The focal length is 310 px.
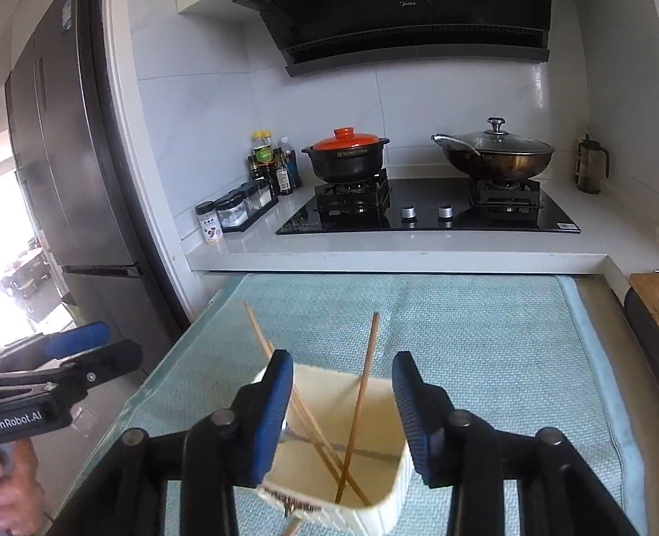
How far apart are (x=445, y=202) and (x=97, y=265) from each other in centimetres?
118.3

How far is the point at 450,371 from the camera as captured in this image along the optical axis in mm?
400

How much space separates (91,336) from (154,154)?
65.2 centimetres

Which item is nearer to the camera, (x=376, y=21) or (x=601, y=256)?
(x=601, y=256)

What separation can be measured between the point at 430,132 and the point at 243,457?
111.8 cm

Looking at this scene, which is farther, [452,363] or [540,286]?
[540,286]

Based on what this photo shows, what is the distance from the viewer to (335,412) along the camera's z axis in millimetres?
294

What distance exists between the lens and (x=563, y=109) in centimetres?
75.6

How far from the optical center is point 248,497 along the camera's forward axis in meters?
0.286

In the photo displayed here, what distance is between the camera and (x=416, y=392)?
8.7cm

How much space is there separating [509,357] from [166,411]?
54.0cm

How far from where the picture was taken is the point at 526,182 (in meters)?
0.677

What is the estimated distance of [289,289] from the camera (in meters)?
0.660

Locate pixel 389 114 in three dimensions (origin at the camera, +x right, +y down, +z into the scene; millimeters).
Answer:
(207, -540, 989)

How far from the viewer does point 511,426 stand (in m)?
0.301

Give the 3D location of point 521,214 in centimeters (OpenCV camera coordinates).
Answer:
(47.1, -13.5, 65.6)

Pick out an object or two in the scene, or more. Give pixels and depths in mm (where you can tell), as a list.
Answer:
- leaning chopsticks (364, 381): 272 mm
- container (387, 508): 182 mm
- dark fridge (66, 167)
